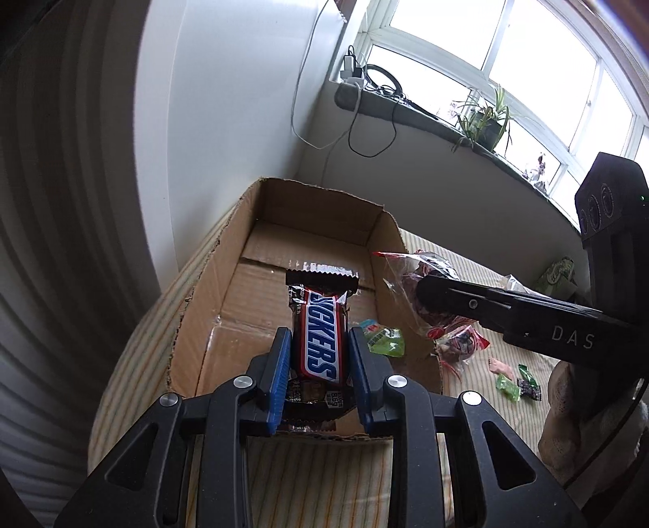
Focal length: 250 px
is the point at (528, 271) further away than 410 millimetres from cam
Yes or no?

yes

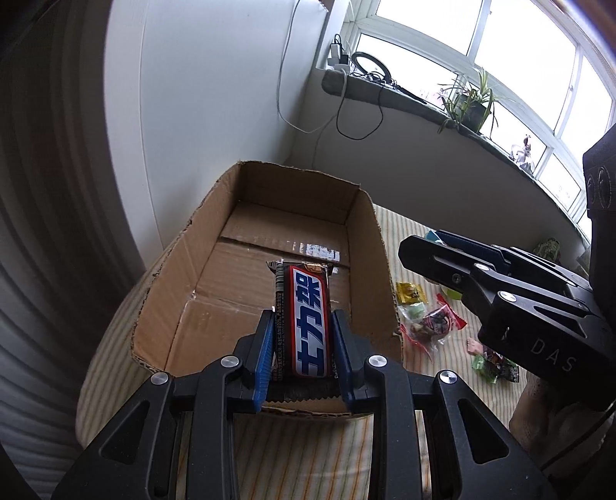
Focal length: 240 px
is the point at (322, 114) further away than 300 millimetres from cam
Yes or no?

yes

